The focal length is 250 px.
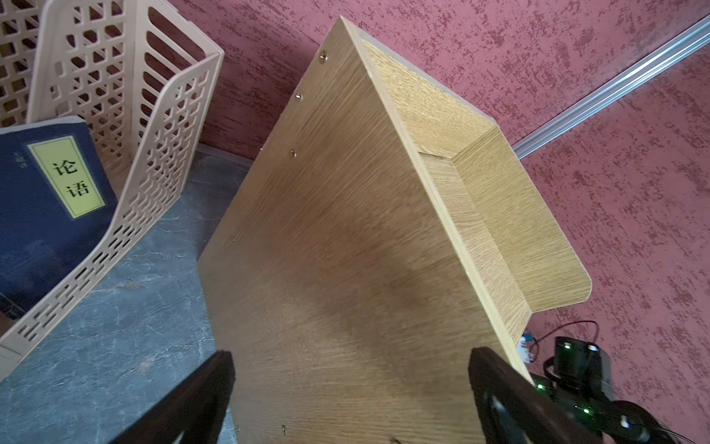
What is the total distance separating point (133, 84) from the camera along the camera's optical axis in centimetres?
29.5

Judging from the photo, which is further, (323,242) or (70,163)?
(70,163)

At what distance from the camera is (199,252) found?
0.42 metres

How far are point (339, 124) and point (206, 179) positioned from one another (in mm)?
414

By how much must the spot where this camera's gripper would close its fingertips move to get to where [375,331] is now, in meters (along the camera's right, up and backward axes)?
(0.014, -0.013, -0.058)

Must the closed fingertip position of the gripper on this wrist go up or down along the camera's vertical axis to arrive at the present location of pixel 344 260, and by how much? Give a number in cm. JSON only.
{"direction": "up", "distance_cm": 2.5}

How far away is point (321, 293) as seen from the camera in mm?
190

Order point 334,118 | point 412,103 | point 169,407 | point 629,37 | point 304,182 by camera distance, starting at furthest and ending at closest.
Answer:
point 629,37
point 412,103
point 304,182
point 334,118
point 169,407

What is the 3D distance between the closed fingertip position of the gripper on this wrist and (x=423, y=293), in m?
0.05

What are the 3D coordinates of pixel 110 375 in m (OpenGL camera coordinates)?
(-0.291, -0.175, -0.299)

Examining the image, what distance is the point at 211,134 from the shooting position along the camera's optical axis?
510 mm

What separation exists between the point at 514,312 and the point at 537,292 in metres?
0.06

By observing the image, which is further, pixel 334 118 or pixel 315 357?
pixel 315 357

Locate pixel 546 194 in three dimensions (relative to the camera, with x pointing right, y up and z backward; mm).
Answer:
(523, 65, -669)

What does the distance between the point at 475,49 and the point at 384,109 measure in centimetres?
44.5

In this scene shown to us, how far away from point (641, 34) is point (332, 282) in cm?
75.6

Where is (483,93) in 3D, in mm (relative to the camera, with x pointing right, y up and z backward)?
(287, 259, -542)

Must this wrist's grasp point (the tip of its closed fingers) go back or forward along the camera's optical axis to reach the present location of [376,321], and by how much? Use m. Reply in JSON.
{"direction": "forward", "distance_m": 0.057}

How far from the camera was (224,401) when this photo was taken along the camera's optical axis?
8.9 centimetres

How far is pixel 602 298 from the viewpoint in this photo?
0.56 meters

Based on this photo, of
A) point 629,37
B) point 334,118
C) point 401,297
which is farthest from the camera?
point 629,37

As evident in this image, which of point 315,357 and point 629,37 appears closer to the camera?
point 315,357

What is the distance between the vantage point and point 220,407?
0.09 meters

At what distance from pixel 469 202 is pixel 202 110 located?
381 millimetres

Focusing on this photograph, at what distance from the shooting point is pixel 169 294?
1.206 feet

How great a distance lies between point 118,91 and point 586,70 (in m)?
0.83

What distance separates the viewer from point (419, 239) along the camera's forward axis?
128mm
